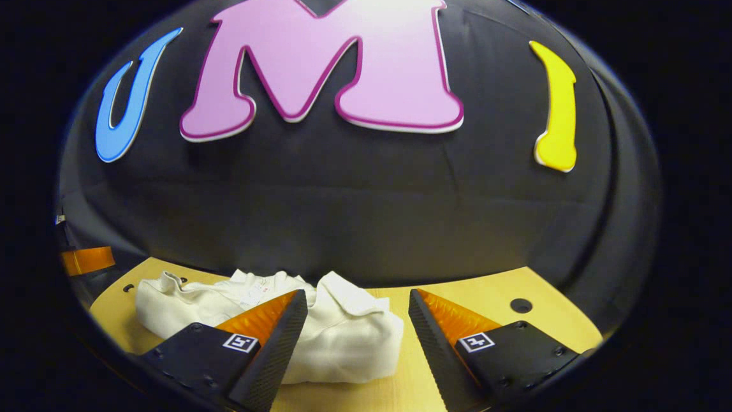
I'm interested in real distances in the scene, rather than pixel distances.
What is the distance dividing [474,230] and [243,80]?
0.414 m

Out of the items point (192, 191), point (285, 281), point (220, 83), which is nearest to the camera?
point (220, 83)

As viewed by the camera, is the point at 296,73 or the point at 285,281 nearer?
the point at 296,73

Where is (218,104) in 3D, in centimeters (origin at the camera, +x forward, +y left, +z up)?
(16.4, 17.1, 13.7)

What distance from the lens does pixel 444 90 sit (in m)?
0.195

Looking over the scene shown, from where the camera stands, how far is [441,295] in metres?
0.353

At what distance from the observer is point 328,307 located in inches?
11.52

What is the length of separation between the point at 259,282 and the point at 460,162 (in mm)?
436

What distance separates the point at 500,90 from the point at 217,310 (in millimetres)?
602

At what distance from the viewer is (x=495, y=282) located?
36.8cm

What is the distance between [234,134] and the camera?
0.187 meters

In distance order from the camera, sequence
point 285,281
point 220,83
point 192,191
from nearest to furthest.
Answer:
point 220,83
point 192,191
point 285,281

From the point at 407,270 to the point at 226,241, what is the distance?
0.338 m

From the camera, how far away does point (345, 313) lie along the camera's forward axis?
28.2 cm

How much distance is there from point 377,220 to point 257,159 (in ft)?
0.599

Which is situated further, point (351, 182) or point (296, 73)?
point (351, 182)

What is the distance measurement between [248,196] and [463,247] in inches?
14.05

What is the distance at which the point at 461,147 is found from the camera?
0.232 metres

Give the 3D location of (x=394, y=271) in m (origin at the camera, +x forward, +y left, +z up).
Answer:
(0.355, -0.053, -0.136)

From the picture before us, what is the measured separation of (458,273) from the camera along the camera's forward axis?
375mm

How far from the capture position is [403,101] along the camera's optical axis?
0.198m

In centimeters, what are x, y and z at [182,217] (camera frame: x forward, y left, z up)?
(25.9, 33.2, -2.5)
